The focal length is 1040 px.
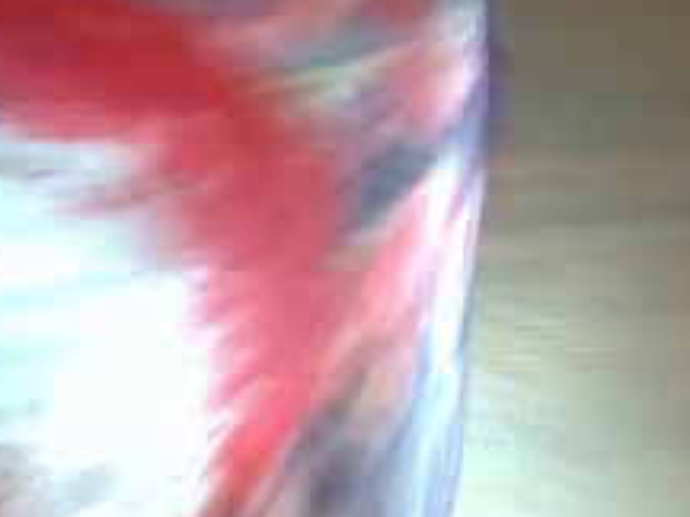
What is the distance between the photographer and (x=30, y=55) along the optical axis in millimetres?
117

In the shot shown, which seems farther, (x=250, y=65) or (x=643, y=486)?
(x=643, y=486)

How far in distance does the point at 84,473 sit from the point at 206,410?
0.020 meters

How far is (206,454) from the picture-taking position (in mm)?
139

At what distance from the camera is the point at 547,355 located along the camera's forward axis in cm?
26.5

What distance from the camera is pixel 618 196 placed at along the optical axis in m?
0.253

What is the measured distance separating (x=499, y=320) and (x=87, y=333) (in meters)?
0.145

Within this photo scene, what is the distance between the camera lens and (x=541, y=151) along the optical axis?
0.242m

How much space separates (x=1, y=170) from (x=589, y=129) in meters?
0.156

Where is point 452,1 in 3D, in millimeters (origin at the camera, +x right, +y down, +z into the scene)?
(12, -31, 130)

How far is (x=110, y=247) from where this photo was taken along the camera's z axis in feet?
0.412

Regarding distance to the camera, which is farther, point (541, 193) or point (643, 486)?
point (643, 486)

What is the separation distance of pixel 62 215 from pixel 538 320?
15.9cm

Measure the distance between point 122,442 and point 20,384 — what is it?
0.63 inches

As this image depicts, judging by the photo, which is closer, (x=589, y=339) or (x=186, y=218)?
(x=186, y=218)

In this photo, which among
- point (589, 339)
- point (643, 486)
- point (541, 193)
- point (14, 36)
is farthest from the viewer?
point (643, 486)

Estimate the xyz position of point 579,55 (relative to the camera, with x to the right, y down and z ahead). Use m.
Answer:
(0.049, -0.043, 0.236)

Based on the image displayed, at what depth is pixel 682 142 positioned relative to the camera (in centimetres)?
25.3

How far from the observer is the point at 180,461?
13.9cm

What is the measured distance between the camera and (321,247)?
5.10 inches

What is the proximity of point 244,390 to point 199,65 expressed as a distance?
4.2 cm

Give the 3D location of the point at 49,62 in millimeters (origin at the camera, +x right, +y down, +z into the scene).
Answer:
(-34, -22, 117)

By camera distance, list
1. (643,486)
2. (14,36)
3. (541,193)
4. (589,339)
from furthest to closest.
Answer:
(643,486)
(589,339)
(541,193)
(14,36)
